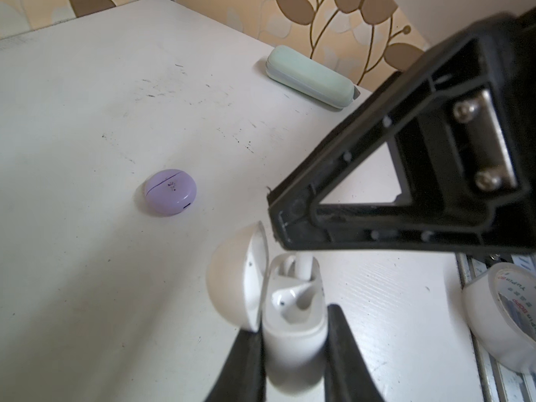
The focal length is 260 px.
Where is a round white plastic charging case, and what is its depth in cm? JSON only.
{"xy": [294, 326], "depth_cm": 7.5}
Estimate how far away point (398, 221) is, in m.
0.085
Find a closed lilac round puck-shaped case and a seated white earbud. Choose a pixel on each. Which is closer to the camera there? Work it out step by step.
Closed lilac round puck-shaped case: at (170, 191), depth ≈ 26.5 cm
Seated white earbud: at (287, 298), depth ≈ 8.5 cm
Comparison: 8.5 < 26.5
Closer to the camera: seated white earbud
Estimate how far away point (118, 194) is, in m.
0.269
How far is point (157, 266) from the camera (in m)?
0.236
